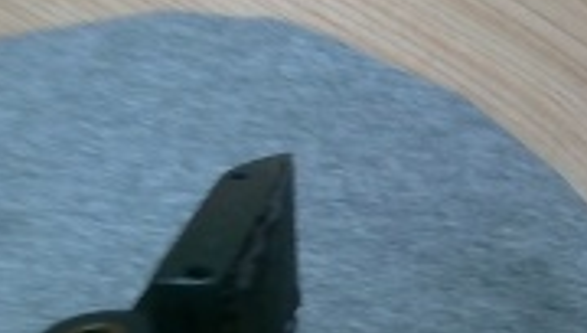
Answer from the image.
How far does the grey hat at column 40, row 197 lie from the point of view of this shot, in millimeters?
Somewhere near 163 mm.
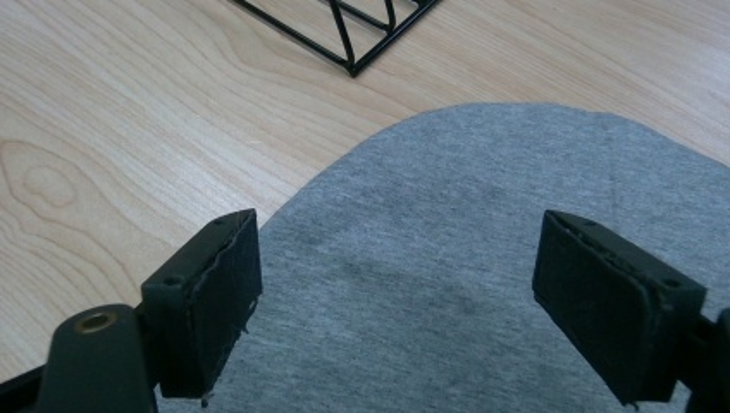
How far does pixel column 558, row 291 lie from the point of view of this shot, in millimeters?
Somewhere near 87 mm.
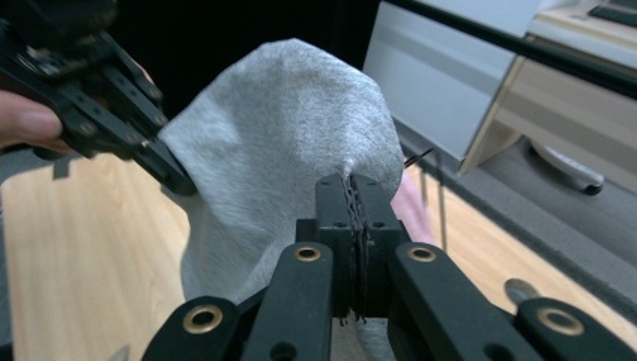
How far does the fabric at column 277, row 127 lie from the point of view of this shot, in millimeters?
Somewhere near 163 mm.
